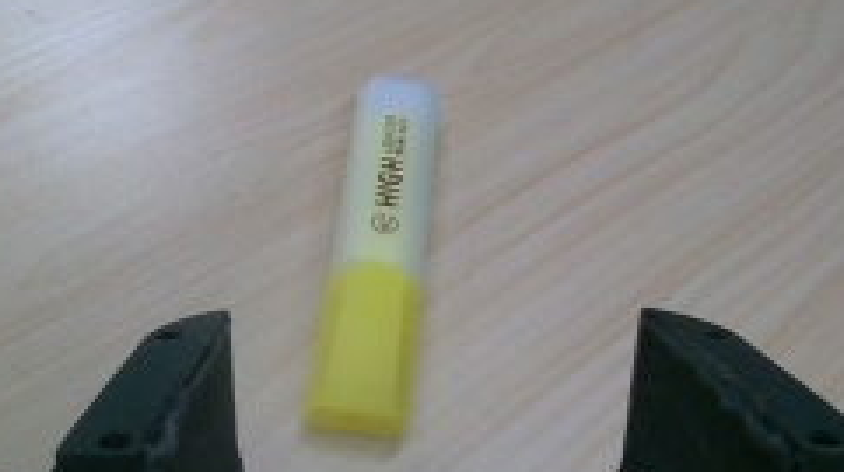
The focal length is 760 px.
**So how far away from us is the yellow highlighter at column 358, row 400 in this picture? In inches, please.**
6.7 in.

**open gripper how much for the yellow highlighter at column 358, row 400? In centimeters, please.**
2.4 cm.

